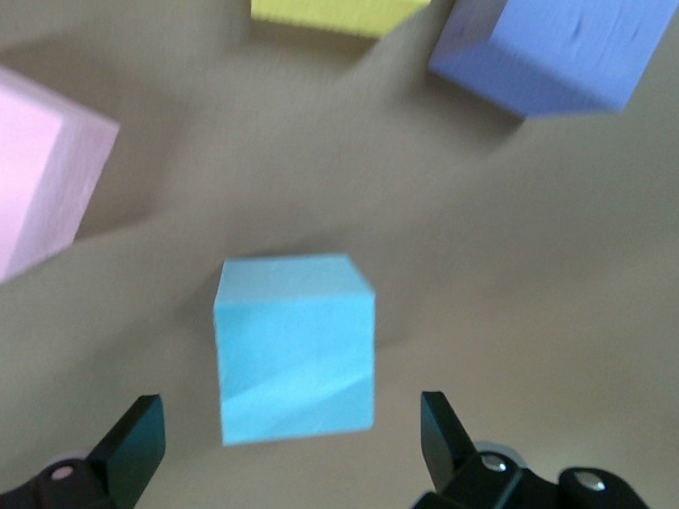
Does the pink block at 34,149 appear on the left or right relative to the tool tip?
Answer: Left
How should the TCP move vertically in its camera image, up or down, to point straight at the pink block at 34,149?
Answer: Up
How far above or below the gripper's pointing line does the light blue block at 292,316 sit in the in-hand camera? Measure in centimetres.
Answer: Up by 3.1 cm
